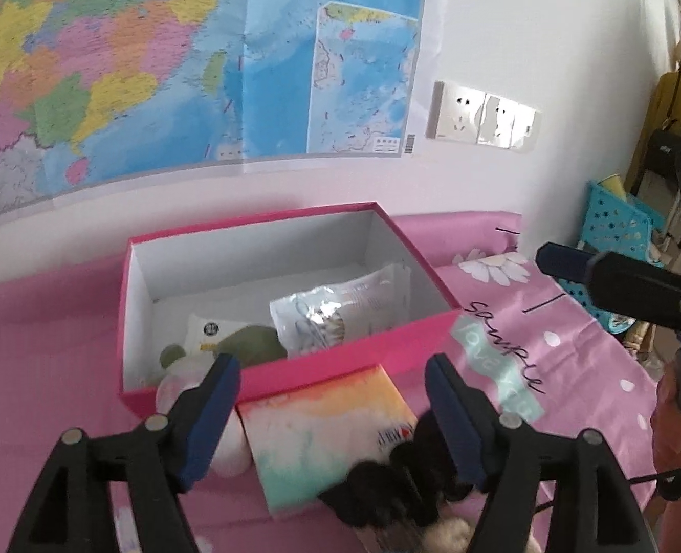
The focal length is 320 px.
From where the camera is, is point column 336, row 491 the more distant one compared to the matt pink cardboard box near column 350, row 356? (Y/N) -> N
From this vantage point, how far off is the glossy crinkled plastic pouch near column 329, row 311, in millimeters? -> About 264 mm from the camera.
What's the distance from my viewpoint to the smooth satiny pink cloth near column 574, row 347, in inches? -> Somewhere near 14.0 in.
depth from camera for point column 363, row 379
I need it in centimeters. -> Depth: 24.5 cm.
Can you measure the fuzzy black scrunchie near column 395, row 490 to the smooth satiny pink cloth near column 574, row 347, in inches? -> Just about 14.5 in.
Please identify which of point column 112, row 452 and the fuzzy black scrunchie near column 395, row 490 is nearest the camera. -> Point column 112, row 452 sits closer.
